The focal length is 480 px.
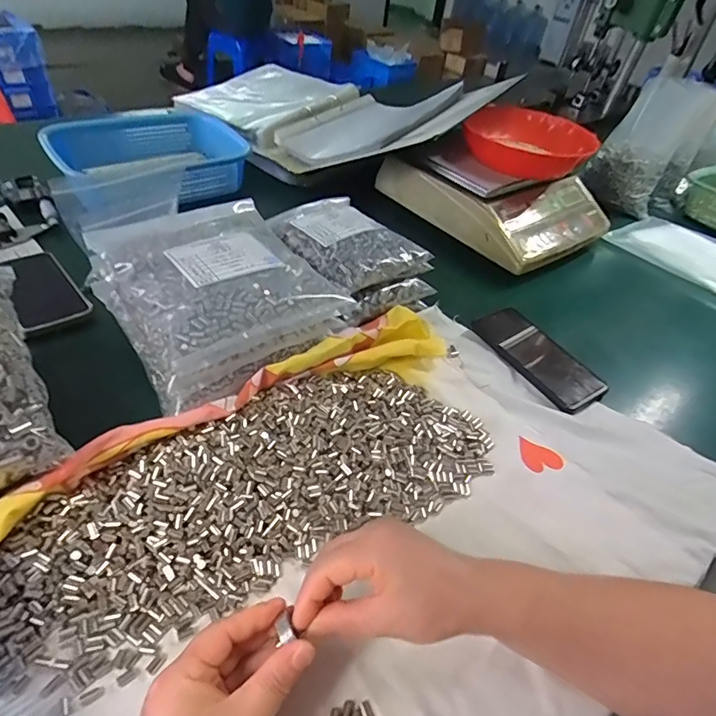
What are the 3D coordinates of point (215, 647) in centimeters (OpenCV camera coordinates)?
(-8.0, 16.3, 27.1)

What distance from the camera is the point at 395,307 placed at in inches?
22.41

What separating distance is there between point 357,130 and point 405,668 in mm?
967

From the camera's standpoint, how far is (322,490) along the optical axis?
0.41 metres

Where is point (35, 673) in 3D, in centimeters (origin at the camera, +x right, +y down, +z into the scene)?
(-20.5, 20.1, 30.6)

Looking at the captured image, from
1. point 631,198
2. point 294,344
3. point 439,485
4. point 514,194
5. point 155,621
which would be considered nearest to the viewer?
point 155,621

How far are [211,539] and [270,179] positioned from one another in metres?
0.72

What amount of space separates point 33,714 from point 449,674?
26.3 centimetres

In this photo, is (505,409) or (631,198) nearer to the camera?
(505,409)

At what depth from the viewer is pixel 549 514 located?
0.43 metres

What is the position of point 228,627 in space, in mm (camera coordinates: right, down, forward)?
(-75, 156, 279)

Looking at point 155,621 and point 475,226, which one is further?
point 475,226

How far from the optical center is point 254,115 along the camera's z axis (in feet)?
2.89

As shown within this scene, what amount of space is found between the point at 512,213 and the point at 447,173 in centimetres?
11.7

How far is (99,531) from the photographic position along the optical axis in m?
0.36

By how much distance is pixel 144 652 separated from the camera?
0.32 metres

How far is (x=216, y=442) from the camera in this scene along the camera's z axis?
0.43 m

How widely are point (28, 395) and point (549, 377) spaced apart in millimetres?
504

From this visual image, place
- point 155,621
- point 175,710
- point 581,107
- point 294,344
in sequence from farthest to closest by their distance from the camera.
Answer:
point 581,107
point 294,344
point 155,621
point 175,710

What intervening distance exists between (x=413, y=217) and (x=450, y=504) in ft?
1.79

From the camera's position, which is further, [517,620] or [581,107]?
[581,107]

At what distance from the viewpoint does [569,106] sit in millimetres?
1437

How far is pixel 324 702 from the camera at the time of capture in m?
0.31
